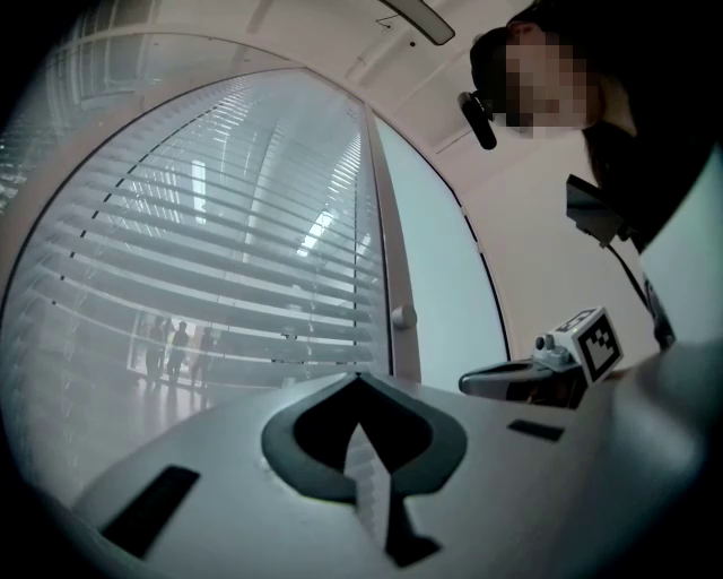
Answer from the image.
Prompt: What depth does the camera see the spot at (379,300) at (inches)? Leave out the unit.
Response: 8

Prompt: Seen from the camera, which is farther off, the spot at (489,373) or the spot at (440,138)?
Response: spot at (440,138)

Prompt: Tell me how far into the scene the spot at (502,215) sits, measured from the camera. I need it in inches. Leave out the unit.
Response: 43

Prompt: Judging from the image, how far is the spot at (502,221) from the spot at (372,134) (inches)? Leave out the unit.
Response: 51

